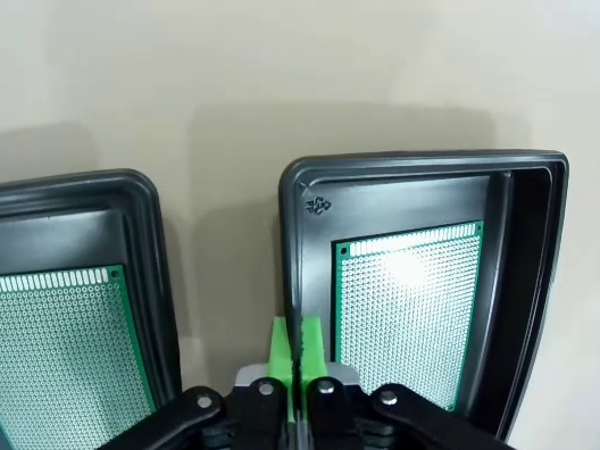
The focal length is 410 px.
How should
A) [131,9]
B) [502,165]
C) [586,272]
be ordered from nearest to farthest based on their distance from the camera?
[131,9] < [502,165] < [586,272]

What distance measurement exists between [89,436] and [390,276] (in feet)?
0.501

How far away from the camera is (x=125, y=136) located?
0.431 ft

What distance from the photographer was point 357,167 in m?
0.121

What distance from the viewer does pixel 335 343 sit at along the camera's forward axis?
164mm

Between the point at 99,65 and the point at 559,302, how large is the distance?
0.292 meters

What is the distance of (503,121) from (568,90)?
63 millimetres

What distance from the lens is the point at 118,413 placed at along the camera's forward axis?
154mm

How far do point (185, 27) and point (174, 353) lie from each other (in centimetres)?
11.3

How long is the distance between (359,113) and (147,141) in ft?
0.267

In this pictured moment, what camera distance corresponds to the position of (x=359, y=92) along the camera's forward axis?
6.10 inches

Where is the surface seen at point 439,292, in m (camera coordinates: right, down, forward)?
(0.061, 0.030, 0.173)

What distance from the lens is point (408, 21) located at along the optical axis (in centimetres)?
15.3

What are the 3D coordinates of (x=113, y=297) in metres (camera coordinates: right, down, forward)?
(-0.070, 0.027, 0.142)

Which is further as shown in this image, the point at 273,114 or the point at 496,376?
the point at 496,376

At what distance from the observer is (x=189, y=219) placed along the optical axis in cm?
14.6

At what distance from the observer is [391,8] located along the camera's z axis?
150 millimetres

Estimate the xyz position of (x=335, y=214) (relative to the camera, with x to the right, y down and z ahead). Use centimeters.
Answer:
(1.3, -0.4, 14.9)

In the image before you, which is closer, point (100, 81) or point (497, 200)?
point (100, 81)

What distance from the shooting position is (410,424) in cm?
9.2

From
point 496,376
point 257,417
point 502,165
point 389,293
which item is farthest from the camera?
point 496,376

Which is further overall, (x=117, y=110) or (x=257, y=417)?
(x=117, y=110)

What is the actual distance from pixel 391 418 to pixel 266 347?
84mm
